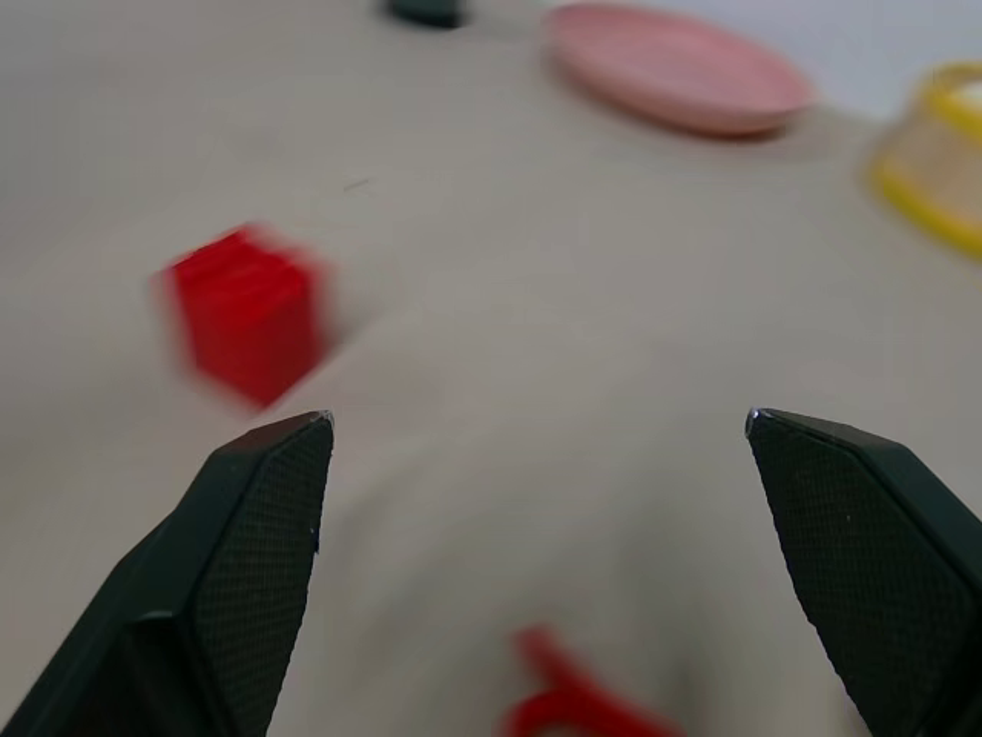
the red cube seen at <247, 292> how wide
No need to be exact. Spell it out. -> four centimetres
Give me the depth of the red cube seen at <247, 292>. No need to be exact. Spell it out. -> sixteen centimetres
